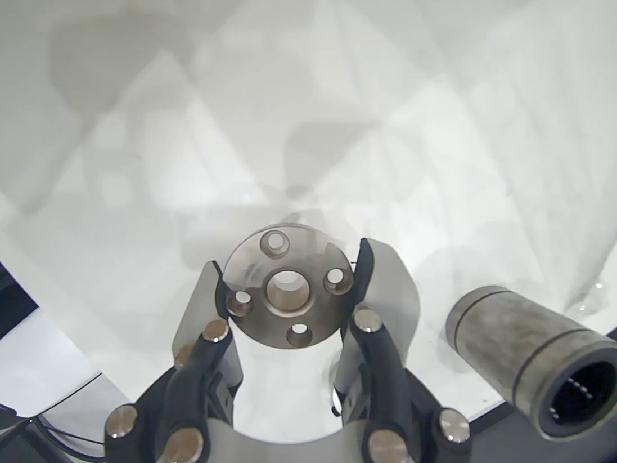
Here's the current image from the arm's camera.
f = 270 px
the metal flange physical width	2.0in
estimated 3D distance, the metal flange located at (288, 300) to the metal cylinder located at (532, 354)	4.4in
